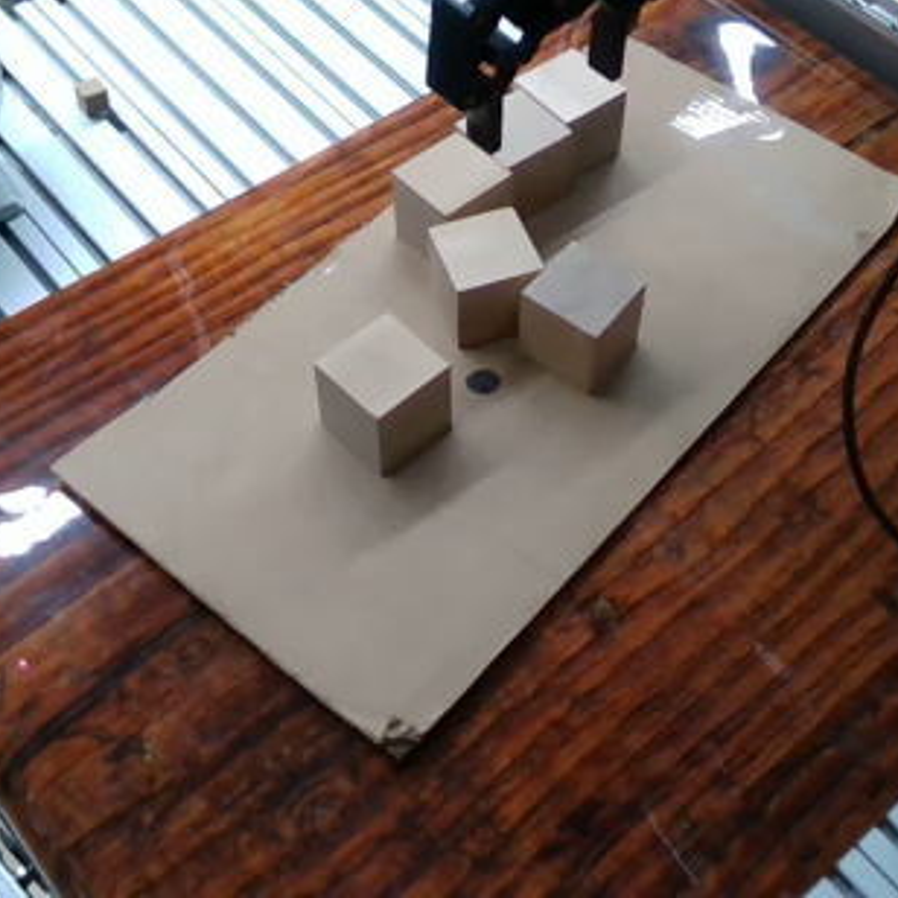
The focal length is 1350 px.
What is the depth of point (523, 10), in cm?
66.3
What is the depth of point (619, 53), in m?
0.744
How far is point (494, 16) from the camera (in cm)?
68.7
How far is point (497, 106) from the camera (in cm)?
69.7
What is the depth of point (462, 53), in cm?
65.0
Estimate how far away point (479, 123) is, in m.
0.704
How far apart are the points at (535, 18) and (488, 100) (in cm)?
5.1
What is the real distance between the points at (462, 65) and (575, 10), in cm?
7.7
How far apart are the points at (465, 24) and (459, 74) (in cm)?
2.8
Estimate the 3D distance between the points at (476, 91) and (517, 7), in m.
0.049
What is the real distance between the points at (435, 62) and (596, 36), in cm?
12.2
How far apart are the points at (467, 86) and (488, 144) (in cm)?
5.5
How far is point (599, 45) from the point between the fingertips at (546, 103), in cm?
4.6
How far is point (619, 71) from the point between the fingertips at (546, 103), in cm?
4.7
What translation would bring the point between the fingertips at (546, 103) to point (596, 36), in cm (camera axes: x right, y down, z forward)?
2.8, -3.9, 0.7
